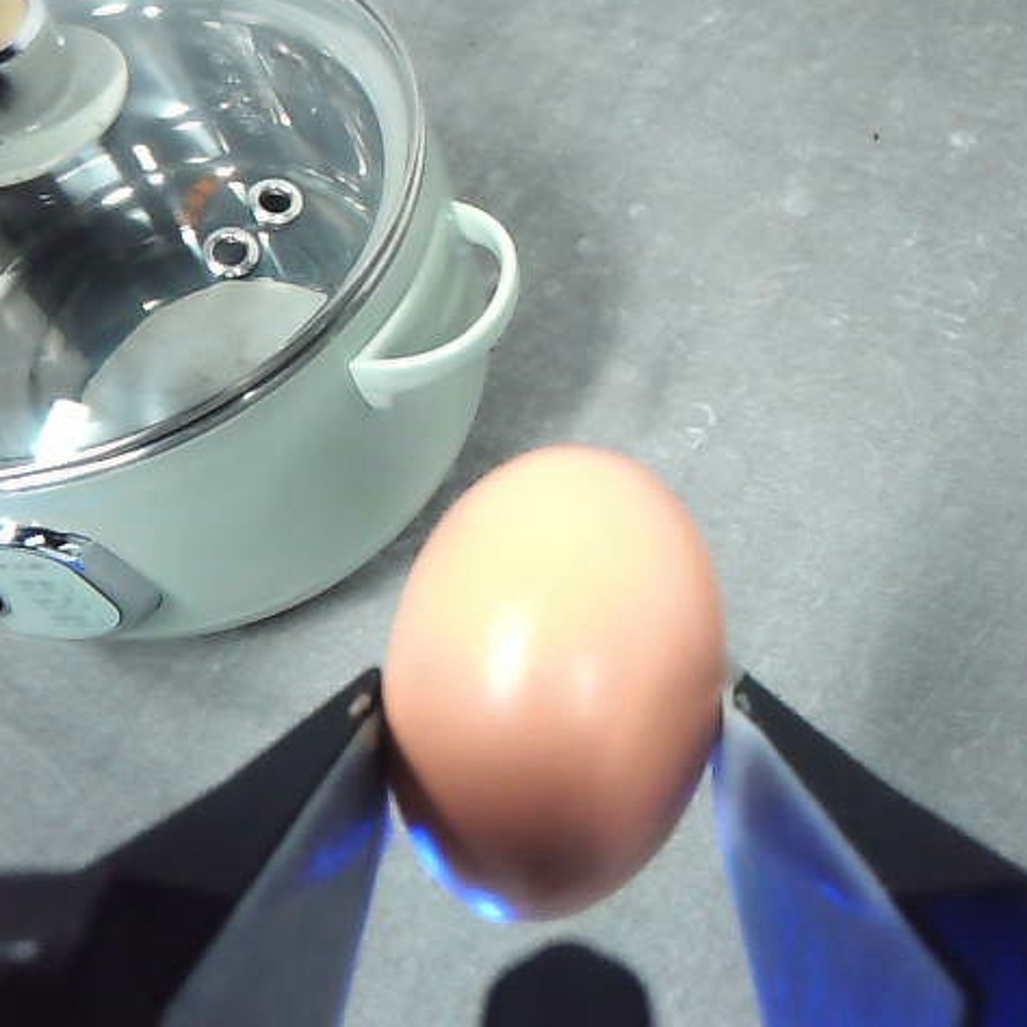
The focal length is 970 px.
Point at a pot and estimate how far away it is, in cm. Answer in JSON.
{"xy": [176, 317], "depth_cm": 42.6}
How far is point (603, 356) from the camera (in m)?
0.44
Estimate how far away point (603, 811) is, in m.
0.10
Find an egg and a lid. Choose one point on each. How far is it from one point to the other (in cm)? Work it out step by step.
Egg: at (557, 657), depth ≈ 10.3 cm
Lid: at (89, 258), depth ≈ 43.2 cm
Gap across the image ≈ 23.9 cm
Depth gap = 43.2 - 10.3 = 32.9 cm
Straight-line distance = sqrt(gap across the image^2 + depth gap^2) = sqrt(23.9^2 + 32.9^2) = 40.7 cm
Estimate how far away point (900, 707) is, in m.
0.35
